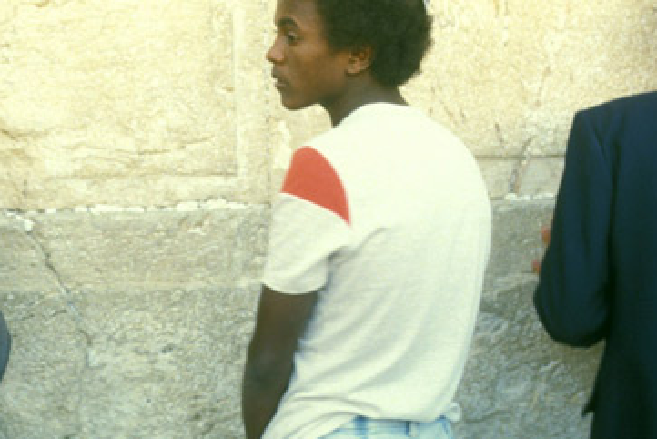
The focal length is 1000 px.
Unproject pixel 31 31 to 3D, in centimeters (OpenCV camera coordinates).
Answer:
(-77, -48, 251)

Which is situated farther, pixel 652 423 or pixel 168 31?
pixel 168 31

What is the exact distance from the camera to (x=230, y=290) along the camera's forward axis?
2.65 meters

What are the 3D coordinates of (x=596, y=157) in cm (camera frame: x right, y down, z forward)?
(56, -13, 215)

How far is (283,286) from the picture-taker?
1745 millimetres

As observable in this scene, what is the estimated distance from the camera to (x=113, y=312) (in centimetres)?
260

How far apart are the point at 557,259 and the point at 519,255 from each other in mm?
625

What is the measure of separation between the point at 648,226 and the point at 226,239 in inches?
42.4

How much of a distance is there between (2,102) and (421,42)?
1.19 meters

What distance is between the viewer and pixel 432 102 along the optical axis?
2.73 metres

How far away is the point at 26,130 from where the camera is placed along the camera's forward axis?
8.36ft

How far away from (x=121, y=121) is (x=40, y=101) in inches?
8.4

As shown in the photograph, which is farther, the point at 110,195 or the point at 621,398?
the point at 110,195

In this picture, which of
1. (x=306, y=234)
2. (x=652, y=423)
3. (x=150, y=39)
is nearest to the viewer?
(x=306, y=234)

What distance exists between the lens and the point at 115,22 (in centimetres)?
255

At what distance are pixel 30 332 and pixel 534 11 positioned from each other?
63.1 inches

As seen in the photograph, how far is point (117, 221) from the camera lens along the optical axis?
8.49 feet

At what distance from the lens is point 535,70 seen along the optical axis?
2777 mm

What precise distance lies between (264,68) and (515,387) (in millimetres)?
1118

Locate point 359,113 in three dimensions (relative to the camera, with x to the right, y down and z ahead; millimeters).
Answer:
(55, -193, 1821)

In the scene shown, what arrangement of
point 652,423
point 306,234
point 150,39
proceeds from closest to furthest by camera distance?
point 306,234 < point 652,423 < point 150,39

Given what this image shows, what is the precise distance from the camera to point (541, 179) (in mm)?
2825

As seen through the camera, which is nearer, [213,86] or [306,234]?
[306,234]
